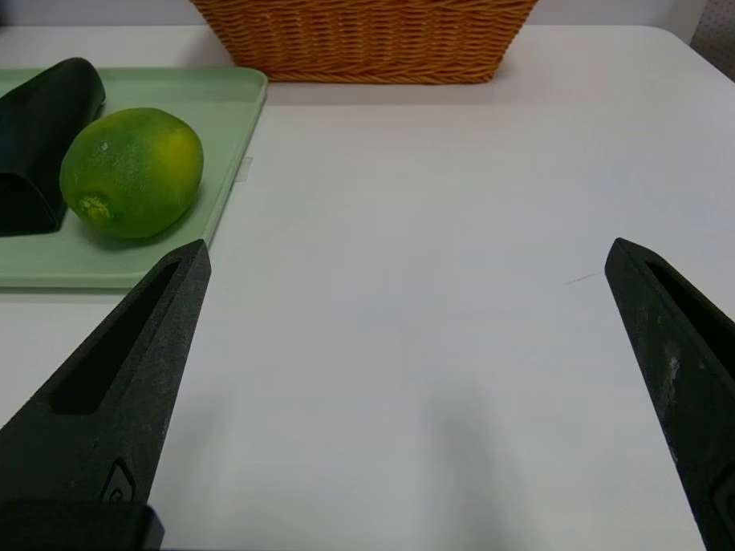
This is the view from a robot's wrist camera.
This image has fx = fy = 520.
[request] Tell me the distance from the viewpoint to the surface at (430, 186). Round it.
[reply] 33 cm
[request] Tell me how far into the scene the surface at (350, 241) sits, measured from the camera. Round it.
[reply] 29 cm
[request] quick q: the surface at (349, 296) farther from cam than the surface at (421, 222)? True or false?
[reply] false
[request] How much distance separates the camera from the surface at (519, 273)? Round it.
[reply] 27 cm
